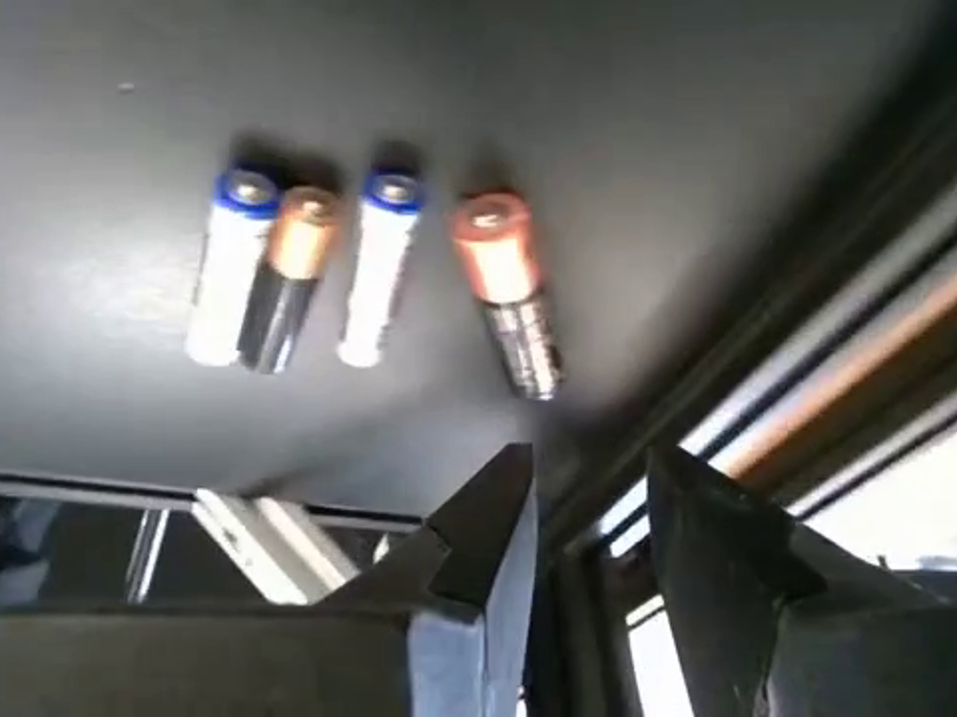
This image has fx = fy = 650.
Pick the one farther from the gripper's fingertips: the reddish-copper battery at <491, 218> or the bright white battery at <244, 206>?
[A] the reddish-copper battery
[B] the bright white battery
B
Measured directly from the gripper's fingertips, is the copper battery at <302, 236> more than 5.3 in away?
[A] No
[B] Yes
A
